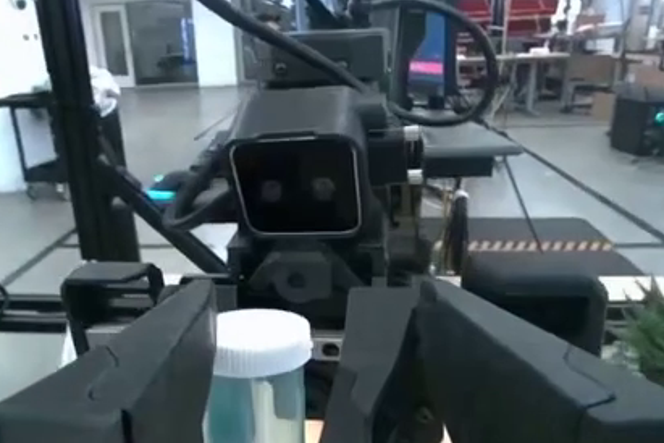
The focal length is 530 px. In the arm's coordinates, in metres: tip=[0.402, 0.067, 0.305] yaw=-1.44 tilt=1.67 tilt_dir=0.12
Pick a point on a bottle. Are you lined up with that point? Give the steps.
Bottle: at (262, 388)
Spot straight below the gripper: (322, 343)
Gap right in the picture ≈ -0.013 m
Gap up in the picture ≈ -0.006 m
Picture right, in the arm's axes = (cos(yaw), sin(yaw)) = (cos(-1.44), sin(-1.44)) = (0.130, -0.991)
Picture up, in the arm's axes = (-sin(yaw), cos(yaw)) = (0.991, 0.130)
Move = gap right * picture right + gap up * picture up = -0.013 * (0.130, -0.991) + (-0.006) * (0.991, 0.130) = (-0.008, 0.012) m
Target = tip + move = (0.402, 0.067) + (-0.008, 0.012) = (0.394, 0.079) m
Length of the move = sqrt((-0.008)^2 + 0.012^2) = 0.014 m
Lined up (within 0.02 m)? 0.014 < 0.02, so yes
